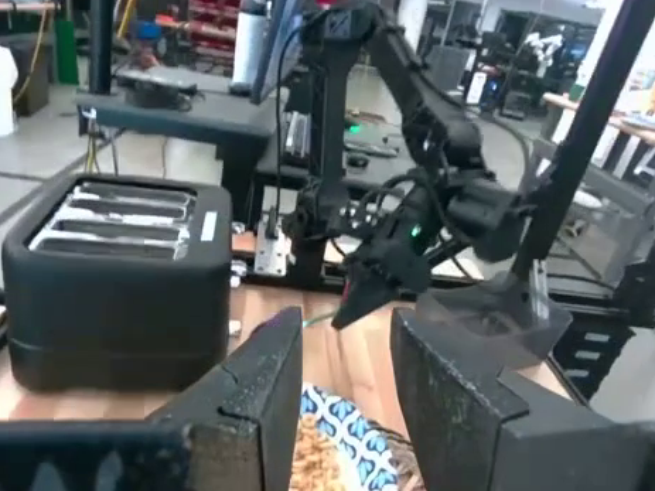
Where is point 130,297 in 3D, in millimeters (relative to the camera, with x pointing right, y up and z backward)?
(-190, -51, -432)

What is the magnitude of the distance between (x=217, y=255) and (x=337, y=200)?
0.855ft

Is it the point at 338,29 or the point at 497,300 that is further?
the point at 497,300

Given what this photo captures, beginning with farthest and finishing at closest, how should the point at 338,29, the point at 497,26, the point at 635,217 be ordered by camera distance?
the point at 497,26
the point at 635,217
the point at 338,29

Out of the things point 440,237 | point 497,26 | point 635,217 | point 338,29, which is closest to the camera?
point 440,237

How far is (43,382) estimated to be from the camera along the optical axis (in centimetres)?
46.2

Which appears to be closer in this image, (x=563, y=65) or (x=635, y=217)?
(x=635, y=217)

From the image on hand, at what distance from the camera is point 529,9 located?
4.575 metres

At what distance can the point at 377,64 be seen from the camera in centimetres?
55.3

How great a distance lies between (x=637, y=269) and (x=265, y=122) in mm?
794

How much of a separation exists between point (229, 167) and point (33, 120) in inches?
137.29

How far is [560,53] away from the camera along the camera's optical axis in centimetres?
469.8

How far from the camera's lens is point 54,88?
14.156 ft

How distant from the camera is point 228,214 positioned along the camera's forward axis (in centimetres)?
55.2

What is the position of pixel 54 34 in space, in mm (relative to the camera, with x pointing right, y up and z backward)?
(-2463, 1900, -3985)

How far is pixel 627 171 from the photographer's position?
2.636 m

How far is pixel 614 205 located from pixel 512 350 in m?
2.402

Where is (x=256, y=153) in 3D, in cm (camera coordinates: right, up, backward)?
(-16.2, 20.9, -103.7)

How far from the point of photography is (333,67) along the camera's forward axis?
613 mm

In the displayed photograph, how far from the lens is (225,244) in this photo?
0.485 metres

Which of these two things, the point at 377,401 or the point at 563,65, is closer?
the point at 377,401

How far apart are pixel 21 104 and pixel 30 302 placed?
3964 mm

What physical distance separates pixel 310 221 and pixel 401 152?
0.725 m
